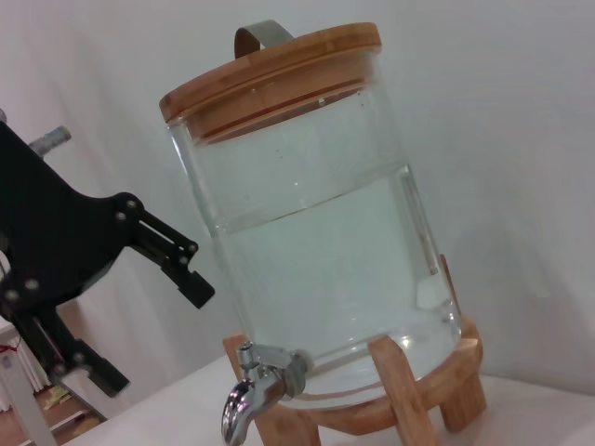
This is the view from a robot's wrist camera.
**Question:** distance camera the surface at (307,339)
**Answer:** 37 cm

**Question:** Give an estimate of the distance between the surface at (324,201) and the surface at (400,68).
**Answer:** 23 cm

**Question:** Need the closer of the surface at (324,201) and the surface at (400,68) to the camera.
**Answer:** the surface at (324,201)

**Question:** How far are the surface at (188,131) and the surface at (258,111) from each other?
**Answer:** 5 cm

